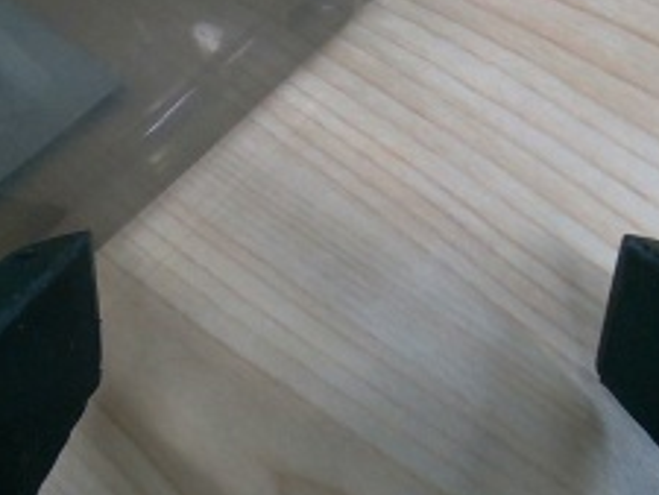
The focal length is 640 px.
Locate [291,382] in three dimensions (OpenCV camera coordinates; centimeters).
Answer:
(-0.6, 2.2, 10.5)

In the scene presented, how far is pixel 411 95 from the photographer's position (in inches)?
5.42

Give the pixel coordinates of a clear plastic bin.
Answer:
(150, 51)

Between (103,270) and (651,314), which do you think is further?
(103,270)

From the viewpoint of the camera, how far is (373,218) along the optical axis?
122 mm

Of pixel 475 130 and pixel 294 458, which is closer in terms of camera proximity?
pixel 294 458

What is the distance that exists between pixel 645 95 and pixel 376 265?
7.4 cm

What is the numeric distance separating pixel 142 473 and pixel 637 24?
0.14 meters

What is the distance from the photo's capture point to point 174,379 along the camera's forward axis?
0.10 metres

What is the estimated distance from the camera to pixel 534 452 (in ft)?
0.34

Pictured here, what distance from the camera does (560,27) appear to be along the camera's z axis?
0.495 feet

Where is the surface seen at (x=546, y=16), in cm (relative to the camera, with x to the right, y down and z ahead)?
(5.1, -5.4, 15.2)

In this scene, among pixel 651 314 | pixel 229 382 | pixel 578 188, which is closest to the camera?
pixel 651 314

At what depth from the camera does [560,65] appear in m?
0.14

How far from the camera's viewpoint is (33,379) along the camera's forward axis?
7.0 centimetres

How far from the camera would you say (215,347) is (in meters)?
0.11
